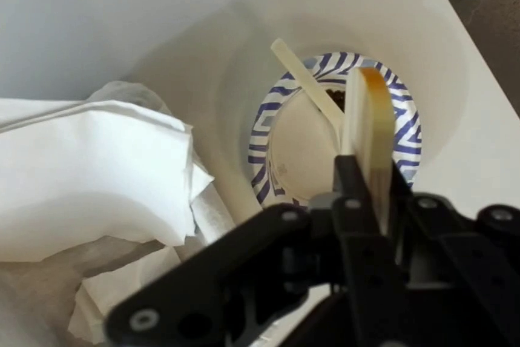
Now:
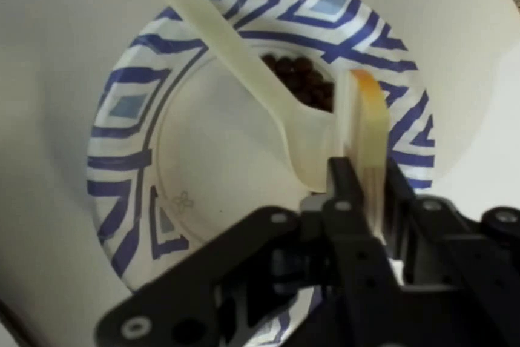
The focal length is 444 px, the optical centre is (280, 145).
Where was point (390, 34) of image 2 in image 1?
[397, 81]
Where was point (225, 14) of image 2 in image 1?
[313, 75]
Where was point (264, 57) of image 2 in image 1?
[327, 90]
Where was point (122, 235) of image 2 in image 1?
[263, 183]
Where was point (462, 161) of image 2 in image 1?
[442, 152]
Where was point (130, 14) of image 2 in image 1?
[259, 69]
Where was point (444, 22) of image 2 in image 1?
[433, 66]
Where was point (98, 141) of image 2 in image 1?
[254, 137]
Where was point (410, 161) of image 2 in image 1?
[407, 151]
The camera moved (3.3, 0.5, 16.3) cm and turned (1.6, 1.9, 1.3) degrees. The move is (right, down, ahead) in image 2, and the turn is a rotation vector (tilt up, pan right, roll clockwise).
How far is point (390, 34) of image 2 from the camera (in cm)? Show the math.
In image 1: (397, 81)
Lens distortion: small
Corrected for the turn = (397, 81) rotated by (-1.6, -1.9, -1.3) degrees = (380, 92)
Disparity in y = 92 - 34 = 58 px
Pixels from centre = 92 - 145 = -53 px
Depth = (focal length × move down - pixels from centre × move ahead) / disparity = (444 × 0.5 - (-53) × 16.3) / 58 = (222 - (-863.9)) / 58 = 1085.9 / 58 = 18.7 cm
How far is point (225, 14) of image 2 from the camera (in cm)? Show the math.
In image 1: (313, 75)
Lens distortion: small
Corrected for the turn = (313, 75) rotated by (-1.6, -1.9, -1.3) degrees = (297, 87)
Disparity in y = 87 - 14 = 73 px
Pixels from centre = 87 - 145 = -58 px
Depth = (focal length × move down - pixels from centre × move ahead) / disparity = (444 × 0.5 - (-58) × 16.3) / 73 = (222 - (-945.4)) / 73 = 1167.4 / 73 = 16.0 cm
